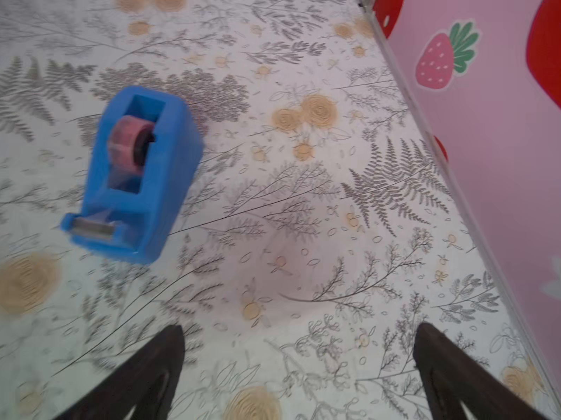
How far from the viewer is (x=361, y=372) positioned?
18.4 cm

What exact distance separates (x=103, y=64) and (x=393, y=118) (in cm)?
32.1

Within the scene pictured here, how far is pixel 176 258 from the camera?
0.196 metres

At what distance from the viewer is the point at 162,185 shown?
0.176 m

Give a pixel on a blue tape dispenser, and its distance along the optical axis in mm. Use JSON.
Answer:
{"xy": [139, 175], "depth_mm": 179}

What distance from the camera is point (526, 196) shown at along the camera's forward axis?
0.221 metres

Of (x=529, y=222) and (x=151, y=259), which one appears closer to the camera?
(x=151, y=259)

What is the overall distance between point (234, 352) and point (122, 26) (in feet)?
1.093

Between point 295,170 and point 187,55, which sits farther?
point 187,55

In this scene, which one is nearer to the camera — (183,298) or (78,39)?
(183,298)

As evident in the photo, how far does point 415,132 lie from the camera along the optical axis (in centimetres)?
28.0

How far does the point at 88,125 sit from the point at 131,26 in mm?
128

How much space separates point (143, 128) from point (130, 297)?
11.5 cm

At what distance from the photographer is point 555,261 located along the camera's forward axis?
0.204 m

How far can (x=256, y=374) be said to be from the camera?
17.6 cm

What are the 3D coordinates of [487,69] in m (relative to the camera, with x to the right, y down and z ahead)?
(0.234, -0.147, 0.246)

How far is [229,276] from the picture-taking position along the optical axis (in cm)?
19.7

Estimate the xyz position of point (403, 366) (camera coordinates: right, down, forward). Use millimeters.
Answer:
(101, 119, 188)
